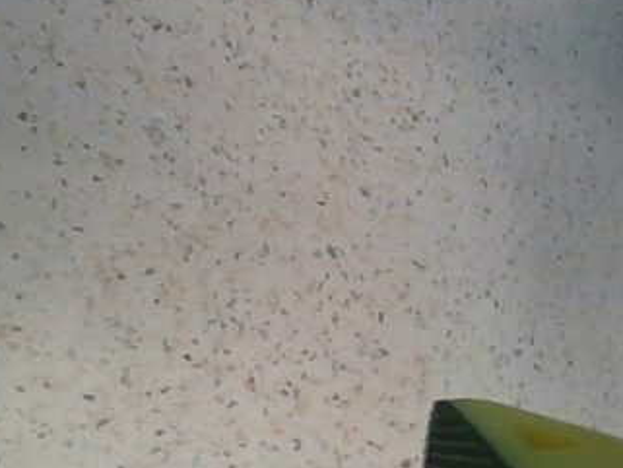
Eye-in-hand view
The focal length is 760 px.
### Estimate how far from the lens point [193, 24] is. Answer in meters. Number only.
0.228

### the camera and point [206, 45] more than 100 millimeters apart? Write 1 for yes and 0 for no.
1

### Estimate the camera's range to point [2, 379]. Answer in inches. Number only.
7.1

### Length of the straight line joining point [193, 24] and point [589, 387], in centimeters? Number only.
22.1

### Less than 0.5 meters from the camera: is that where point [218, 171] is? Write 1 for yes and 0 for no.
1

